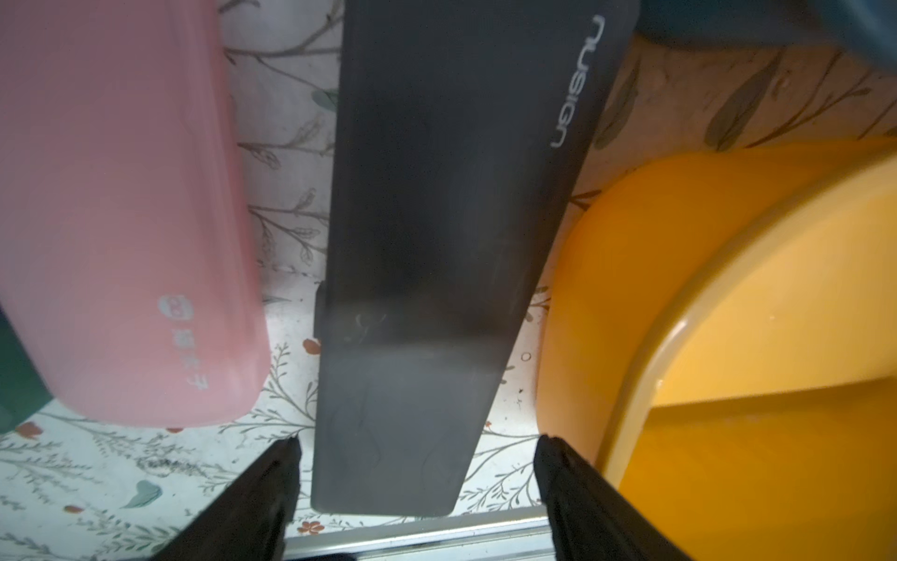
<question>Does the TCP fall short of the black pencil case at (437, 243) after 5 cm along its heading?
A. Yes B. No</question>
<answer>B</answer>
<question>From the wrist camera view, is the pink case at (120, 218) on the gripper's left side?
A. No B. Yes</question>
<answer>B</answer>
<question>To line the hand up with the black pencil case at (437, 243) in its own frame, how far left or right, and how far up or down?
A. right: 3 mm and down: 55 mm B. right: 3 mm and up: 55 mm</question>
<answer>B</answer>
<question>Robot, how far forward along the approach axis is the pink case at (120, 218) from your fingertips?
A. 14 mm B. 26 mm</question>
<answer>B</answer>
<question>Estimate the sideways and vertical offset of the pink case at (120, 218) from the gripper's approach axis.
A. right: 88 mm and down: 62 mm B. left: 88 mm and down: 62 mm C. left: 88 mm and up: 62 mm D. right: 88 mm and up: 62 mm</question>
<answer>C</answer>
